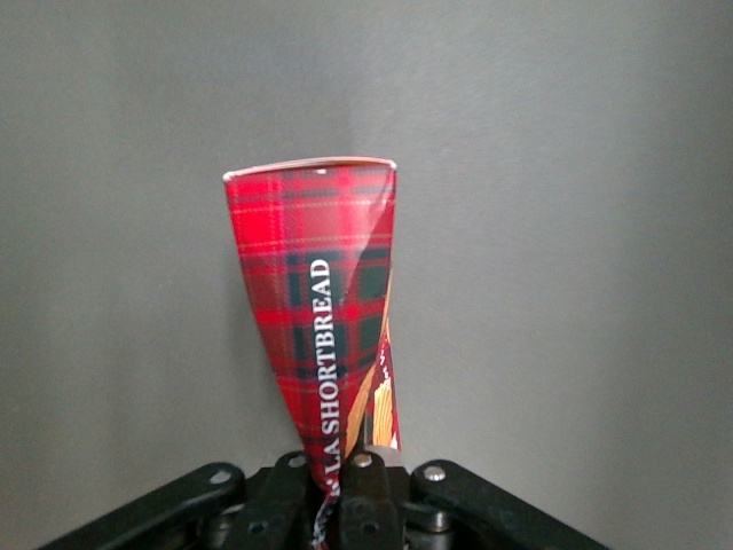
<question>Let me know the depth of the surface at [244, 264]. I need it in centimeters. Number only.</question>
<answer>10.5</answer>
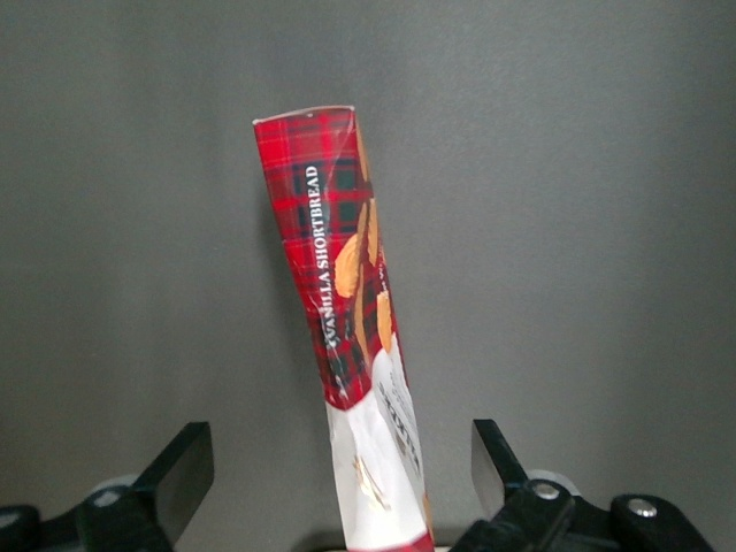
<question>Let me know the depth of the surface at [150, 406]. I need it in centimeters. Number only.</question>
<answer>29.7</answer>
